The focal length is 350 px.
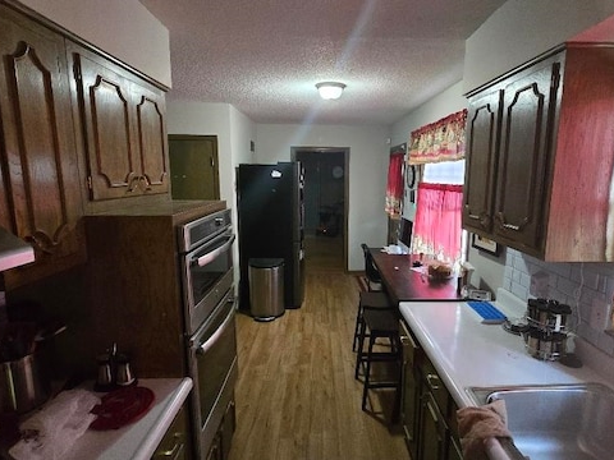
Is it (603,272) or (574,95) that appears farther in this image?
(603,272)

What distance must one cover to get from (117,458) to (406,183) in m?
3.83

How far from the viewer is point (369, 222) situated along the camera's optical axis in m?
5.47

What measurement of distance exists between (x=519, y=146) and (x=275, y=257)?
3.11m

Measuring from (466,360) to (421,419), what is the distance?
19.7 inches

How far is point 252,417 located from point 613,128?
250 cm

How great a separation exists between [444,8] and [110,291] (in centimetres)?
178

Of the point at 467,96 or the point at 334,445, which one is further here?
the point at 334,445

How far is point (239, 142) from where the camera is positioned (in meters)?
4.23

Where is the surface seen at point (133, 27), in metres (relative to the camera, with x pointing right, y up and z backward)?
(-0.72, 0.85, -1.53)

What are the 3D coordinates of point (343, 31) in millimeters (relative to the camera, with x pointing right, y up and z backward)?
(187, 997, -1752)

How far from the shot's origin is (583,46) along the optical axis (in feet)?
3.47

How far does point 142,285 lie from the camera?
1335 mm

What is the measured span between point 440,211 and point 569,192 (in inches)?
71.9

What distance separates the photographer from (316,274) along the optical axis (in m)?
5.65

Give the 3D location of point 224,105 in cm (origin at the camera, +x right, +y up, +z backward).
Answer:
(-86, 131, -377)

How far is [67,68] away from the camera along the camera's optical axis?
1162mm

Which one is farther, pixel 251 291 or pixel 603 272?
pixel 251 291

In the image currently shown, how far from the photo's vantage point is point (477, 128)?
171cm

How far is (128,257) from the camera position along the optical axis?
131 centimetres

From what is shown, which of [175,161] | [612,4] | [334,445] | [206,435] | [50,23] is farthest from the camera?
[175,161]

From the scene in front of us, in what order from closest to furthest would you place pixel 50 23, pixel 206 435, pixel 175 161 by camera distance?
1. pixel 50 23
2. pixel 206 435
3. pixel 175 161

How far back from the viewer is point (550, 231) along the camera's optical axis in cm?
117
